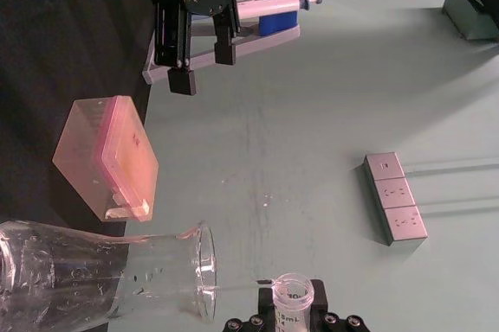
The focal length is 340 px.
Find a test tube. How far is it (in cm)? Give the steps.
Position in the image: (293, 290)
Endpoints: (275, 316), (309, 316)
Size in the image = 309 - 275 = 34 px
True size ~ 1.4 cm
Depth = focal length * true size / size in the image = 340 * 1.4 / 34 = 14.0 cm
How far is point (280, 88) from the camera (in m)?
1.131
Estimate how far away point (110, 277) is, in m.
0.135
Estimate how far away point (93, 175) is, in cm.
31.6
